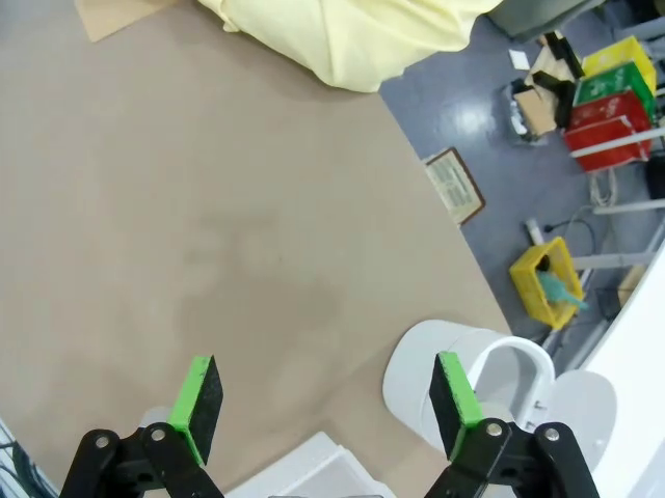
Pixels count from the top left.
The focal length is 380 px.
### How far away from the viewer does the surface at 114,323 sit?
about 0.333m

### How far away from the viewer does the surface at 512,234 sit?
about 1.631m

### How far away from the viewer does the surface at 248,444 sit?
about 0.371m

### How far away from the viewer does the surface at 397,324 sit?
about 0.427m

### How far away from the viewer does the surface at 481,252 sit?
about 1.560m

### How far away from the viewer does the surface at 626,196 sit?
about 1.965m

